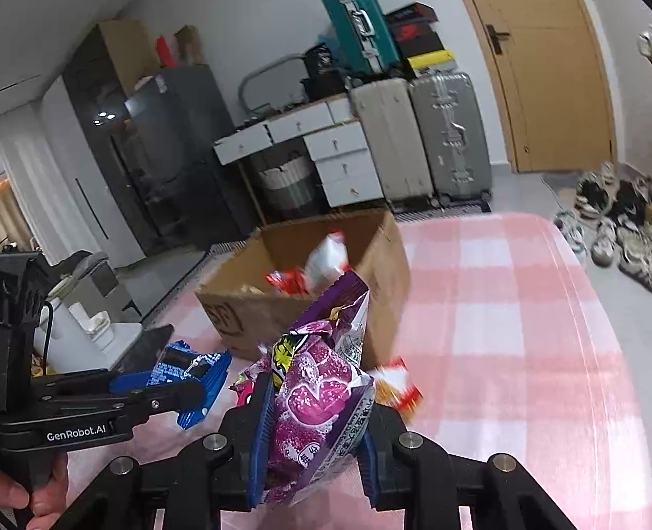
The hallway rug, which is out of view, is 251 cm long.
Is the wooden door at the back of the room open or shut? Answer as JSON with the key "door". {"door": "shut"}
From the camera, how far is the purple crinkly snack bag near <322, 393>? About 0.09 m.
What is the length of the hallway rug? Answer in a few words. 251 cm
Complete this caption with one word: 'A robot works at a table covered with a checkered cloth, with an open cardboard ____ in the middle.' box
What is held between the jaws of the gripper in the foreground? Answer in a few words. A shiny purple snack bag
